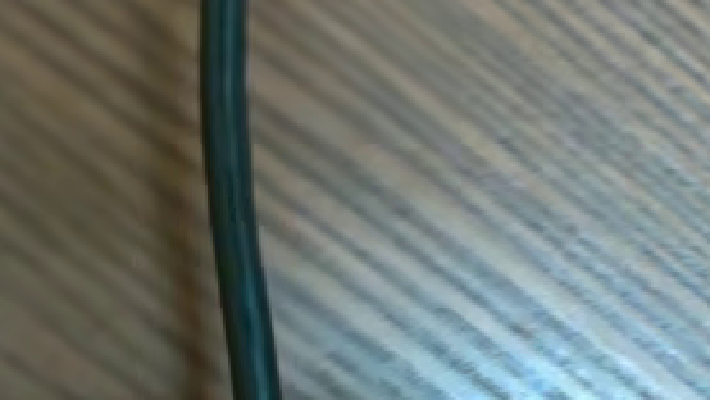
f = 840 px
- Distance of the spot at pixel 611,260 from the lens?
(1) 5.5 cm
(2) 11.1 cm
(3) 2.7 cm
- 2
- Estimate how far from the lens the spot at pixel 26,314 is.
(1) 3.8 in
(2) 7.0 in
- 1
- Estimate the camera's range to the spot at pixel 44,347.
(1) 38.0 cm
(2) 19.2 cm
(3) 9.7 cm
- 3
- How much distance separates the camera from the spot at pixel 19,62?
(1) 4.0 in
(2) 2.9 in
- 1
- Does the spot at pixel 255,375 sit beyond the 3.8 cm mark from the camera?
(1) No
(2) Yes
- 2
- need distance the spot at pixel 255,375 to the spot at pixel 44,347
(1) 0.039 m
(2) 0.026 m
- 2
